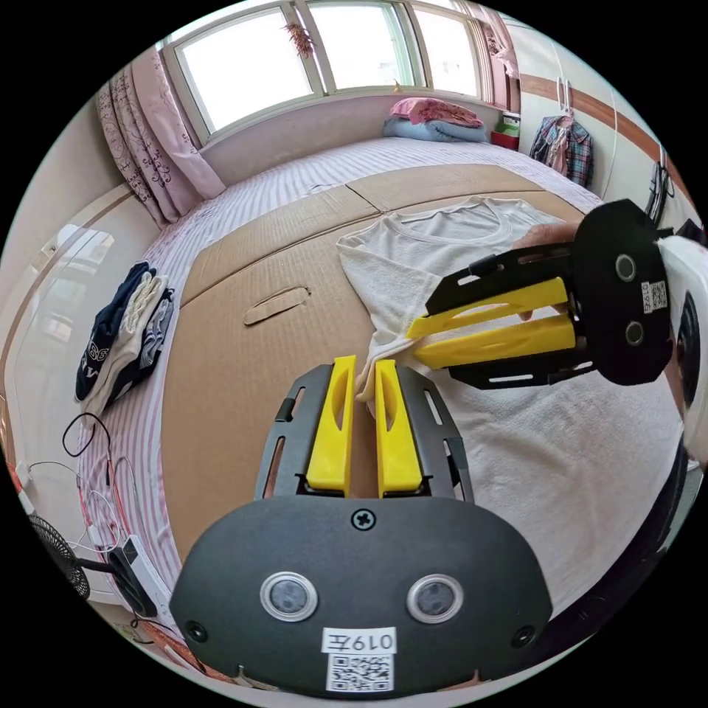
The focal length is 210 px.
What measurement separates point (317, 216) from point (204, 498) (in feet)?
2.155

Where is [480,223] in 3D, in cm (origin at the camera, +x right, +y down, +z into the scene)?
(27.0, -29.5, 35.0)

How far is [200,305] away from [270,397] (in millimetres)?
349

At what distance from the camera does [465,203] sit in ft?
1.305

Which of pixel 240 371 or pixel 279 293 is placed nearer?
pixel 240 371

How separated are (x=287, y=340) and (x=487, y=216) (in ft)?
1.697

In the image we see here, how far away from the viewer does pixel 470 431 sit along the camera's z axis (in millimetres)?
196

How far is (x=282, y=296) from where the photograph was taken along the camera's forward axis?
35.3 cm

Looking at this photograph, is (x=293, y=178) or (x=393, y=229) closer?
(x=393, y=229)

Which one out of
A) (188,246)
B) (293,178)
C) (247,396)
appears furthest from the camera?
(293,178)

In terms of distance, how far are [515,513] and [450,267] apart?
352 millimetres

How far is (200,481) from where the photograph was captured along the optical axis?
21.9 cm

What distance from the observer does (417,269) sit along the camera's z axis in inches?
11.62

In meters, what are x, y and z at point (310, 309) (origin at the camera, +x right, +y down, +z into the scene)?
(-0.074, -0.080, 0.324)

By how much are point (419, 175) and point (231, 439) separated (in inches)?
35.11

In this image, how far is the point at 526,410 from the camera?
19.1cm

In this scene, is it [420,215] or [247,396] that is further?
[420,215]

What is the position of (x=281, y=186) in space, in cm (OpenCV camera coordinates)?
(-38.3, -87.3, 80.1)

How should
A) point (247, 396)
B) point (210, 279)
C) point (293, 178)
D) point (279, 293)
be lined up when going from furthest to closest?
point (293, 178), point (210, 279), point (279, 293), point (247, 396)

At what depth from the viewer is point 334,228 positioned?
0.434 m

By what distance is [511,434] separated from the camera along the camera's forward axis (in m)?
0.184

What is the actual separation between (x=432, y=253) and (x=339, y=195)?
43.7 centimetres

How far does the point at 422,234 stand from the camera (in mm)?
349
